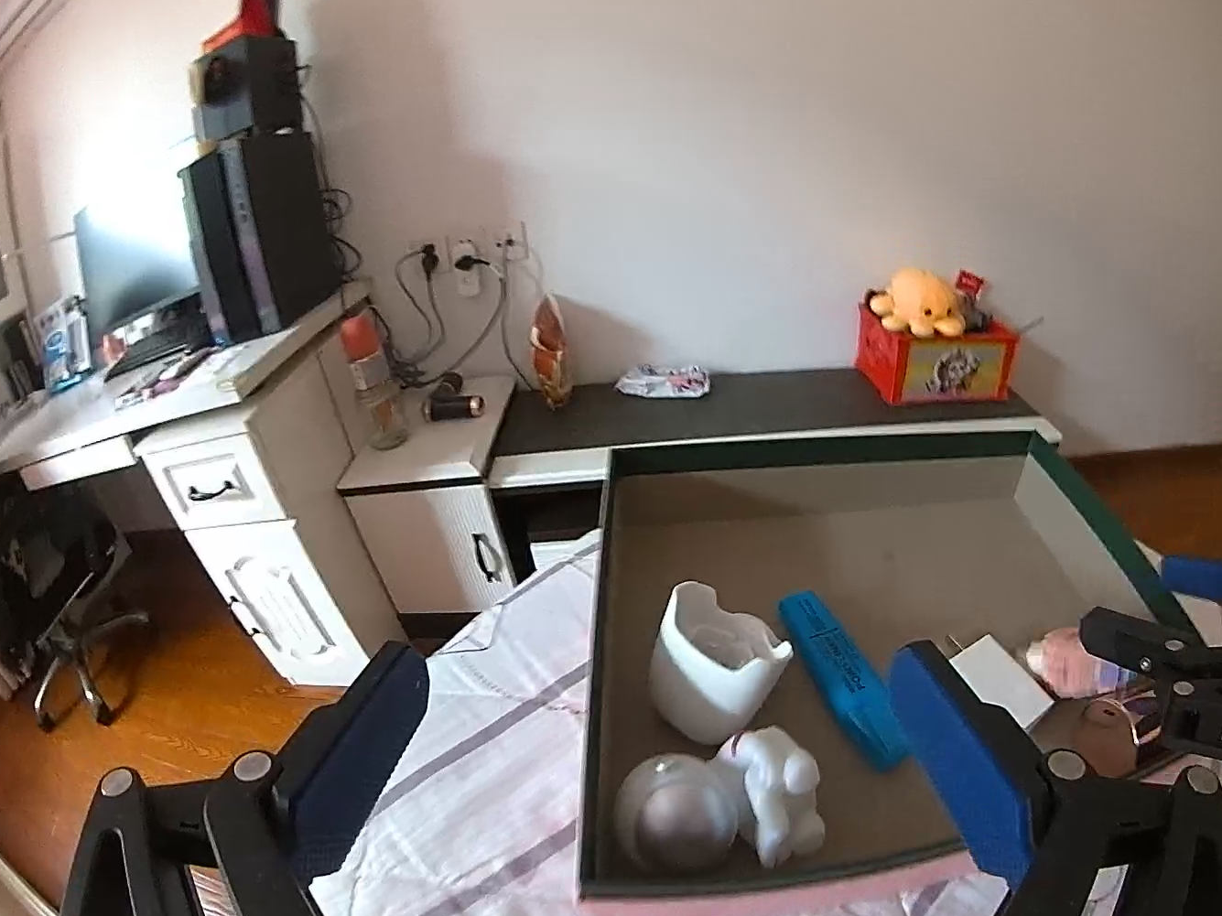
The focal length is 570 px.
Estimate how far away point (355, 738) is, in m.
0.076
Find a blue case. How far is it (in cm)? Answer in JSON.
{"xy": [842, 678], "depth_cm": 22.6}
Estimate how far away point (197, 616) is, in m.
1.198
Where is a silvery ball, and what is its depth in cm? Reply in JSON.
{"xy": [673, 815], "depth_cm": 15.8}
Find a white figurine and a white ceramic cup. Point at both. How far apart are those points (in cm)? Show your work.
White figurine: pixel (783, 783), depth ≈ 15.9 cm
White ceramic cup: pixel (714, 669), depth ≈ 19.8 cm
Offset in the image plane ≈ 3.4 cm
Depth offset = 19.8 - 15.9 = 3.9 cm
Distance = sqrt(offset in the image plane^2 + depth offset^2) = sqrt(3.4^2 + 3.9^2) = 5.2 cm
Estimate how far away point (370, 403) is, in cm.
95.0
